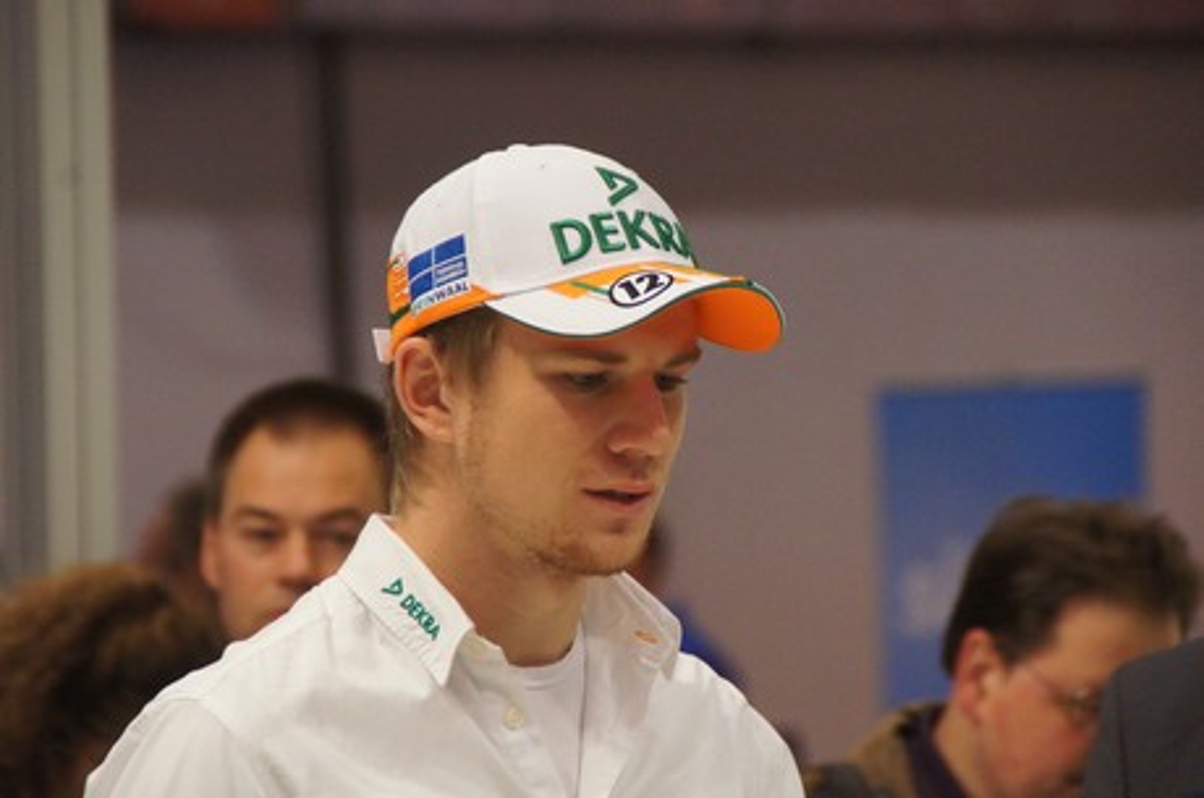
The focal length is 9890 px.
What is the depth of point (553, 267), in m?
6.027
